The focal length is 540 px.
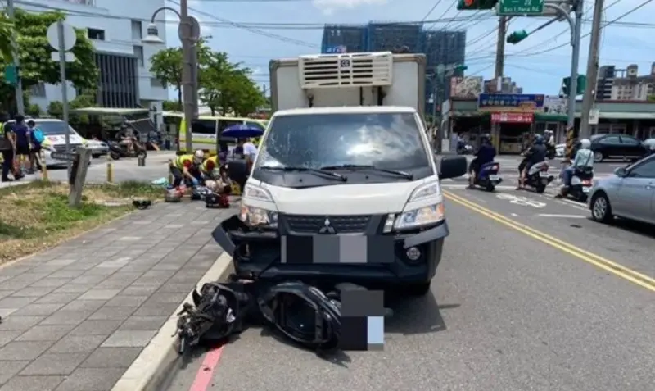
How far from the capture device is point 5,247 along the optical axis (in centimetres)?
714

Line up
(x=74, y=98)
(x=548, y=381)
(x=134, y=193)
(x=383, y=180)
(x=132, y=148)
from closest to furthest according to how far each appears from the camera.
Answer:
(x=548, y=381) → (x=383, y=180) → (x=134, y=193) → (x=132, y=148) → (x=74, y=98)

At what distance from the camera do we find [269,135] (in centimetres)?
586

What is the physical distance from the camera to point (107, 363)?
3.81 meters

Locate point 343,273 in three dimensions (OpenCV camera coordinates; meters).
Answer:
(0.14, 0.66, 4.54)

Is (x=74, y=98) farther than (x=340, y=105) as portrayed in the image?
Yes

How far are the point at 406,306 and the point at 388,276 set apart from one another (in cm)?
107

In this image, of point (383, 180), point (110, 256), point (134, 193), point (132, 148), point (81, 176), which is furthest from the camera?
point (132, 148)

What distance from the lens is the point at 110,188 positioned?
13.4 meters

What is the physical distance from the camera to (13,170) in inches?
563

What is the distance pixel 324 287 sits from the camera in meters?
4.72

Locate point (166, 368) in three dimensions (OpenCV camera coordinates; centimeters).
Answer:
(-117, 125, 388)

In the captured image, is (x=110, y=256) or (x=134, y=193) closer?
(x=110, y=256)

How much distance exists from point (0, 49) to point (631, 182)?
418 inches

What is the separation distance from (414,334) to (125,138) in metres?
26.9

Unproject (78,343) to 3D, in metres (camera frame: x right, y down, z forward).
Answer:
(-1.94, 1.15, 4.16)

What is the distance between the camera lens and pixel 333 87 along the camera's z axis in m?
7.45

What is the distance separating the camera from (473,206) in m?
13.3

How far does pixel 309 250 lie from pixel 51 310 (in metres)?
2.46

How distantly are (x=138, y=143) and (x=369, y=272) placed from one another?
25.8 m

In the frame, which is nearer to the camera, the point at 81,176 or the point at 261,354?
the point at 261,354

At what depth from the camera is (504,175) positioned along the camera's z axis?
23.7 metres

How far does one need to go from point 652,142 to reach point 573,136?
1309 cm
